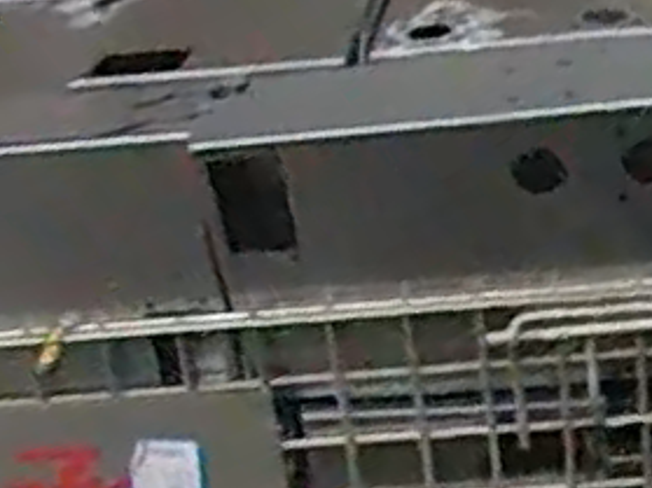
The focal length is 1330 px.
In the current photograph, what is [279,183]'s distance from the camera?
799mm

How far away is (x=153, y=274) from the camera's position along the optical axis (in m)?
0.843

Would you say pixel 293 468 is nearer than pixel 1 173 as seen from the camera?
No

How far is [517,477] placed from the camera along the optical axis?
88.6 cm

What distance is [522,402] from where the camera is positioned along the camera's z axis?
86.3cm

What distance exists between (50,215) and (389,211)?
205 millimetres

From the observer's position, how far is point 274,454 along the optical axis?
2.943 ft

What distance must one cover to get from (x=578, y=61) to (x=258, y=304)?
25.3cm

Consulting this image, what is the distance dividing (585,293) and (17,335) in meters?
0.360

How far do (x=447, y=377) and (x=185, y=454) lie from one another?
183 millimetres

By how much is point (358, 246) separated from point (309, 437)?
14.7cm

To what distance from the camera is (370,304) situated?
33.26 inches

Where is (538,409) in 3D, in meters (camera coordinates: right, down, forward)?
(0.139, 0.109, 0.863)

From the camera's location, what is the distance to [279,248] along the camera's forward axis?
829 mm

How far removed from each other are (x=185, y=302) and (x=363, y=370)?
0.399 ft

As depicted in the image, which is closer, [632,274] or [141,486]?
[632,274]

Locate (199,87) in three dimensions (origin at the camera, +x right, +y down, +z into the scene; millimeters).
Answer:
(-81, -102, 874)

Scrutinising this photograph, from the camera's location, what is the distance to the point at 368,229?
81.8cm

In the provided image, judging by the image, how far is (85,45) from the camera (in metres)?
1.182

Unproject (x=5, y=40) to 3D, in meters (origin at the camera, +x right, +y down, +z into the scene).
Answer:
(-0.283, -0.180, 1.211)

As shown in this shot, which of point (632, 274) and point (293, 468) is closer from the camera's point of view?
point (632, 274)
